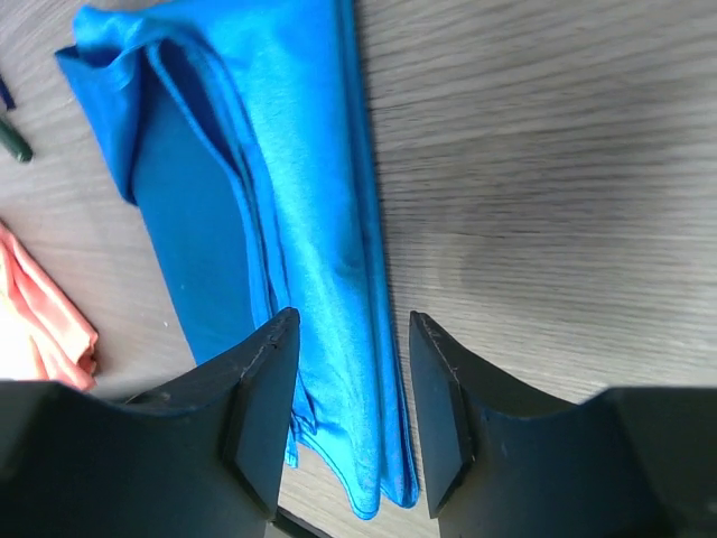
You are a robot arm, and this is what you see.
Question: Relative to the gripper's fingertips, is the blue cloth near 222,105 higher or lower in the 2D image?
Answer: Higher.

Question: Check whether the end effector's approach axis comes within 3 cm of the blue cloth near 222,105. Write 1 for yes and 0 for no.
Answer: 0

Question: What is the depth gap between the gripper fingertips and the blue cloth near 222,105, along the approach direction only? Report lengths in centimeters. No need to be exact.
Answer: Approx. 7 cm.

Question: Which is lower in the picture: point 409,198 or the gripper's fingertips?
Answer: The gripper's fingertips.

